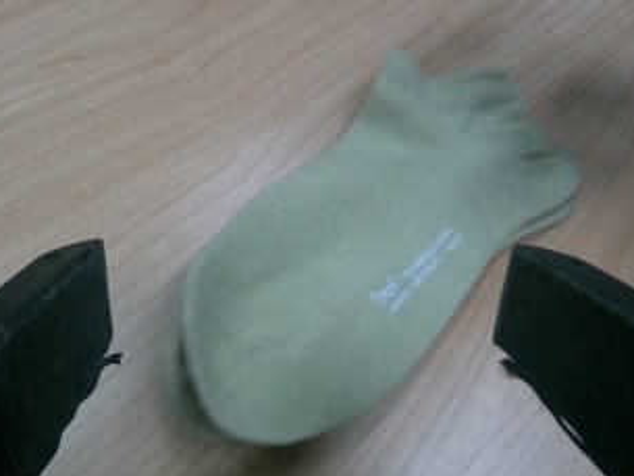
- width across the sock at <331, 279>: 7.7 cm
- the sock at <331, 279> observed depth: 16.4 cm
